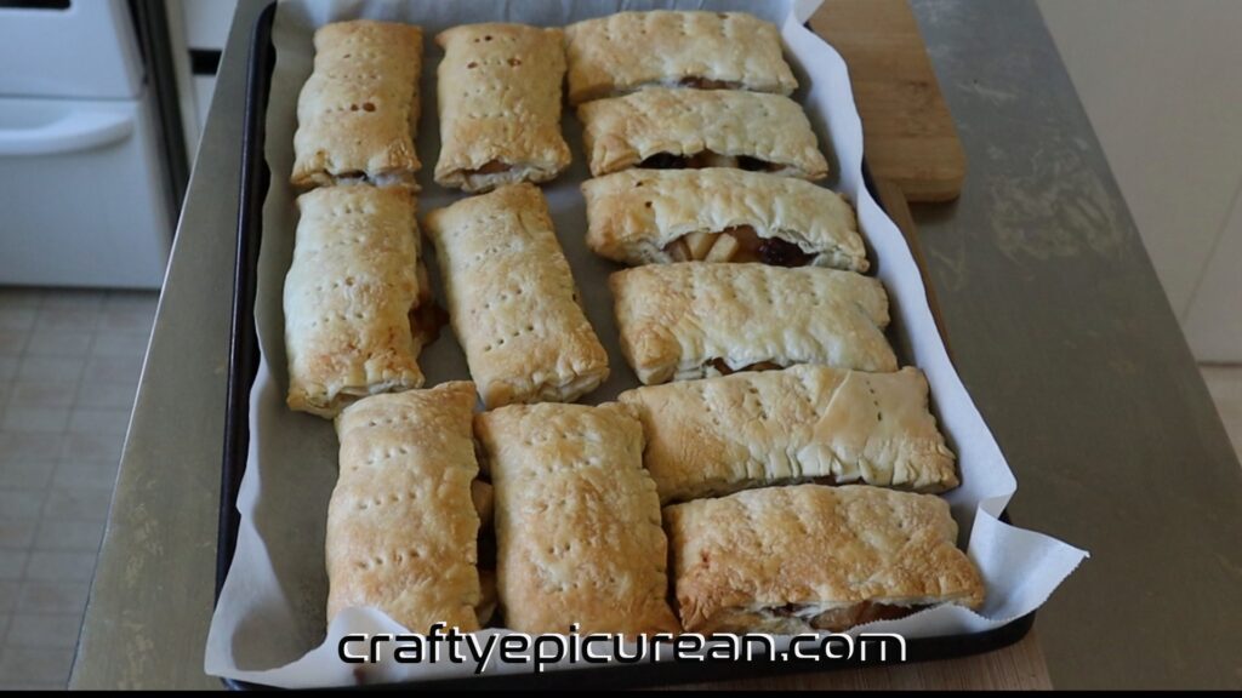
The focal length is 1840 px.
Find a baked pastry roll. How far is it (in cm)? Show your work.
Pixel: (792, 432)
Opposite edges: (643, 432), (939, 432)
Size in the image = 939 − 643 = 296 px
Actual size ≈ 13.0 cm
Depth = focal length × actual size / size in the image = 1840 × 13.0 / 296 = 80.8 cm
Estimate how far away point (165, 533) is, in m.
0.77
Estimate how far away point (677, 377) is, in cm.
85.0
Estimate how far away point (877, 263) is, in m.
0.90
